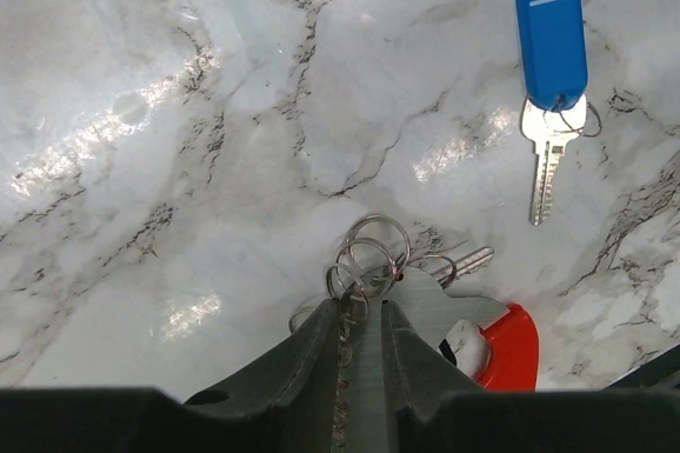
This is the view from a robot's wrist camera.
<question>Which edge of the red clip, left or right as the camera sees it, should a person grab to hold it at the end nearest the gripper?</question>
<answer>left</answer>
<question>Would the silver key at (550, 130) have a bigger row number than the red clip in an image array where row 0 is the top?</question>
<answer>no</answer>
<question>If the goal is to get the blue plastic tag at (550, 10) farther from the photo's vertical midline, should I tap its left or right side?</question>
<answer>left</answer>
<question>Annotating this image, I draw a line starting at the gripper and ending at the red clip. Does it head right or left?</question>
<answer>right</answer>
